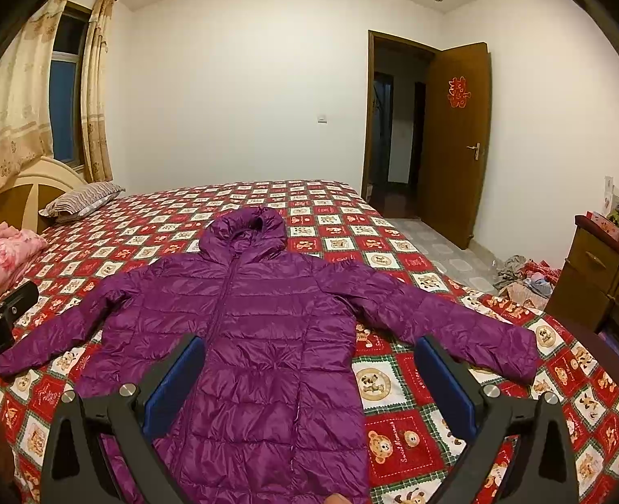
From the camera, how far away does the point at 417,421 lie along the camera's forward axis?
0.238m

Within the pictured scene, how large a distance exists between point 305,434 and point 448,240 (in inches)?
99.45

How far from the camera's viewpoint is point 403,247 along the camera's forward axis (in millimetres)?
690

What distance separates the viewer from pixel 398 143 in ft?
12.325

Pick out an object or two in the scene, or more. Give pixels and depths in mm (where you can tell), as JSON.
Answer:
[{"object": "wooden cabinet", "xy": [594, 276]}, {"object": "red patchwork quilt", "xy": [404, 390], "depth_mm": 283}, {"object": "open brown door", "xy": [457, 143], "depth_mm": 1940}, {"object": "purple hooded puffer jacket", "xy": [250, 333], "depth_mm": 367}]

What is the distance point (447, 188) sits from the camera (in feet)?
7.331

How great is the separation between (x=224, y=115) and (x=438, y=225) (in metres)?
2.420

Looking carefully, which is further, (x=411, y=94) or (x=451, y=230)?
(x=411, y=94)

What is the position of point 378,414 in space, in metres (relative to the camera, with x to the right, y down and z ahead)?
(0.088, 0.203, 0.257)

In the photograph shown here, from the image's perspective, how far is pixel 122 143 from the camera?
178.5cm

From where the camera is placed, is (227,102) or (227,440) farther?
(227,102)

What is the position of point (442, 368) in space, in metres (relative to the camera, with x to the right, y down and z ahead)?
(0.053, 0.045, 0.080)

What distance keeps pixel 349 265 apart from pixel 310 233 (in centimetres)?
25.3

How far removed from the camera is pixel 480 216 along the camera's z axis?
1896mm

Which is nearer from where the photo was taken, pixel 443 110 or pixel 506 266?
pixel 506 266

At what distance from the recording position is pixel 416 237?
231.8cm

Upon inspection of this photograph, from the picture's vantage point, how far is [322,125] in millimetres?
2143

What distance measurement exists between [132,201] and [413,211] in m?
3.187
